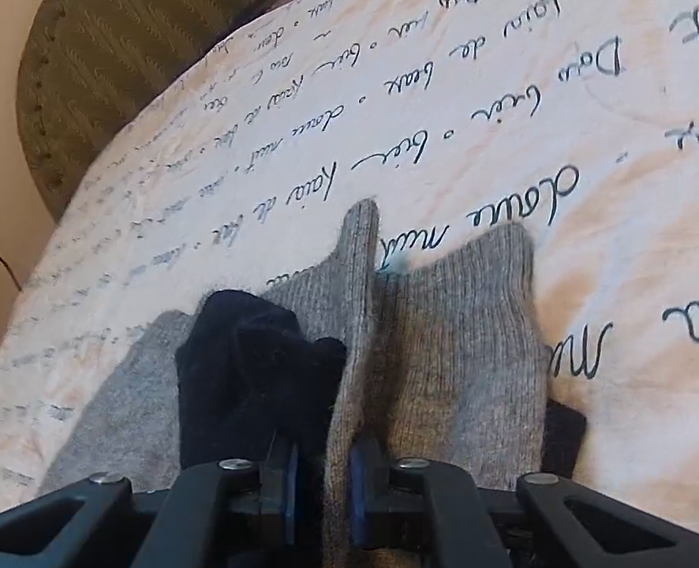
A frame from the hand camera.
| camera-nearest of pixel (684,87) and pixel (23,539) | Pixel (23,539) |
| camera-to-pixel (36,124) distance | 95.5 cm |
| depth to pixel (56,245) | 76.7 cm |
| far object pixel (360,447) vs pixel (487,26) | Pixel (487,26) |
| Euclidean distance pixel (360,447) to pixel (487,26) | 25.1 cm |
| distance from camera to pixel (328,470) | 11.7 cm |
